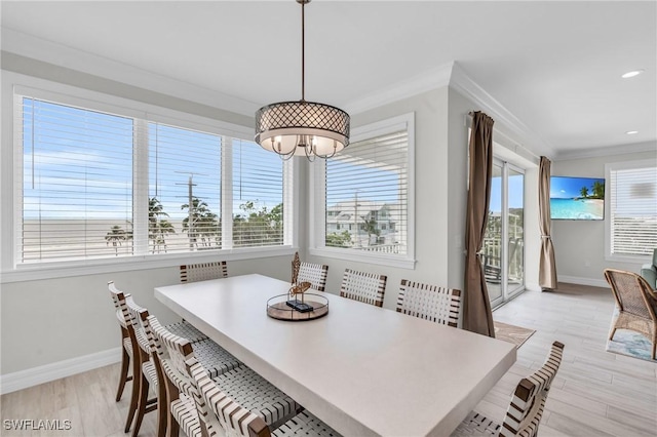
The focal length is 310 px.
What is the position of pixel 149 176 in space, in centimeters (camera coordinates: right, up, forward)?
(-179, 42, 306)

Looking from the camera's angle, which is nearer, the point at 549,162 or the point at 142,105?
the point at 142,105

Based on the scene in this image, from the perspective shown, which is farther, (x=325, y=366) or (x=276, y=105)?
(x=276, y=105)

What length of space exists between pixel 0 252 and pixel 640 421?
481 centimetres

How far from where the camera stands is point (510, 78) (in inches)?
120

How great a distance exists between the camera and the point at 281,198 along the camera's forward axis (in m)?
4.25

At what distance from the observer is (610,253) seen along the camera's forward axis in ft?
20.3

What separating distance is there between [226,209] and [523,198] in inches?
218

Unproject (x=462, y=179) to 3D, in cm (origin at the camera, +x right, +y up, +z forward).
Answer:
(138, 41, 316)

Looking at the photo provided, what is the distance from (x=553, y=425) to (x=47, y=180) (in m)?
4.25

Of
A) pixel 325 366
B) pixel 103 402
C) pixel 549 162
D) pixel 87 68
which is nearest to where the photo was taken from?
pixel 325 366

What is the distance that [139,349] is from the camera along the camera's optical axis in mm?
1839

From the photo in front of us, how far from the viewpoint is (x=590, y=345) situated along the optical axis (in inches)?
134

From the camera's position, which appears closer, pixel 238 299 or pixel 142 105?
pixel 238 299

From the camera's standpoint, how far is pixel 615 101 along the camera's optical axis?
365 centimetres

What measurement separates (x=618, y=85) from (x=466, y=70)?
176cm

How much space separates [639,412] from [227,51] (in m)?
4.21

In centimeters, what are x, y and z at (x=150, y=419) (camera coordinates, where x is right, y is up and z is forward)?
(-122, -138, 210)

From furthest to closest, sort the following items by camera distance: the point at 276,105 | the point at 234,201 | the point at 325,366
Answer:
1. the point at 234,201
2. the point at 276,105
3. the point at 325,366

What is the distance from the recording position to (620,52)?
256 cm

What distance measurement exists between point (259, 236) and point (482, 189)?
271 centimetres

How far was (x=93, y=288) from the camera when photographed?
9.03 feet

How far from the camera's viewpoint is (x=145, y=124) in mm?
3047
